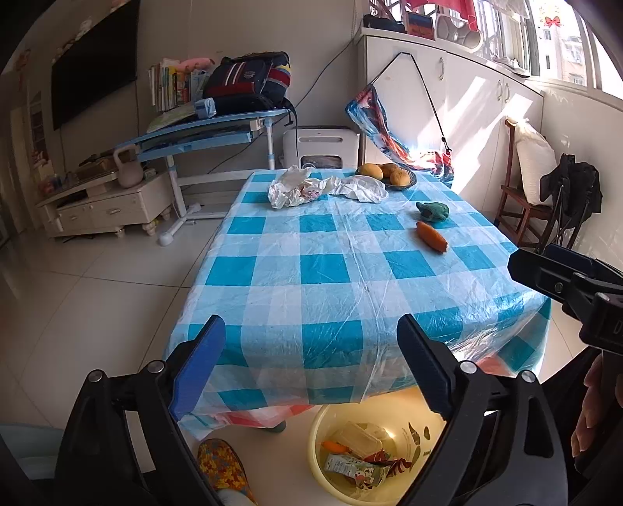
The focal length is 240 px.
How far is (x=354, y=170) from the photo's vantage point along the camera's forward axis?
0.590 metres

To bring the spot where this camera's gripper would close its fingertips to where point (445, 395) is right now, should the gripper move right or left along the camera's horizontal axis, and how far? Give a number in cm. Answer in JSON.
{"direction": "right", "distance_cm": 4.4}

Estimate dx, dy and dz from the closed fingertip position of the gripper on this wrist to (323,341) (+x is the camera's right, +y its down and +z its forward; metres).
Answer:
(0.012, 0.043, 0.070)

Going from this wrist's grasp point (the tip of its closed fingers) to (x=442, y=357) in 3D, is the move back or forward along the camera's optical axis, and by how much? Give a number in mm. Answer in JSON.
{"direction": "back", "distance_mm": 58}

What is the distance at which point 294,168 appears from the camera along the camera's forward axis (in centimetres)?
41.8

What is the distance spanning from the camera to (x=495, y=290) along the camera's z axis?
227 millimetres

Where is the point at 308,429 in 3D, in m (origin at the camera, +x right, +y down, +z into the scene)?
(-0.003, 0.417, 0.455)

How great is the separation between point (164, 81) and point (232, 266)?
4.129 feet

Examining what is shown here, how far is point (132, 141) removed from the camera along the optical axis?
0.778 metres

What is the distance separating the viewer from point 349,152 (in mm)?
1047

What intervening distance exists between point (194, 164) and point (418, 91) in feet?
4.315

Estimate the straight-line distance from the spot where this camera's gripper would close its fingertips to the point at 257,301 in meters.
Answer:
0.119

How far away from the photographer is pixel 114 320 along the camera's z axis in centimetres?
69.9

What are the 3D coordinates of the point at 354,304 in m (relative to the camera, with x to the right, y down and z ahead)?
(0.044, 0.051, 0.231)

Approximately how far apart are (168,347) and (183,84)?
135.2 centimetres

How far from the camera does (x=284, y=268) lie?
281 millimetres

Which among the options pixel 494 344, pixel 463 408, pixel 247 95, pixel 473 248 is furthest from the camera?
pixel 247 95

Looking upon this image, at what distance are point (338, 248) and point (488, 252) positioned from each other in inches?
9.31

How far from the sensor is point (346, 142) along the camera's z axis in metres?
1.020

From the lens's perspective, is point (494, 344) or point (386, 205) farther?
point (386, 205)

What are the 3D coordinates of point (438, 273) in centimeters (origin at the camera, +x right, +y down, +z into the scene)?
(15.8, 2.6, 26.5)

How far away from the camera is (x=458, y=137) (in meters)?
0.950

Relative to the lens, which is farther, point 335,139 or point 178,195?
point 178,195

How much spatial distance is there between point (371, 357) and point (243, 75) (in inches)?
37.70

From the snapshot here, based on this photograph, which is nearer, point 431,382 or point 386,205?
point 431,382

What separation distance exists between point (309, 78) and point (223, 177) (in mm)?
707

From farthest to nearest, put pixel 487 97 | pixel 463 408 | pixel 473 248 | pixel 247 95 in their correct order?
pixel 487 97 → pixel 247 95 → pixel 473 248 → pixel 463 408
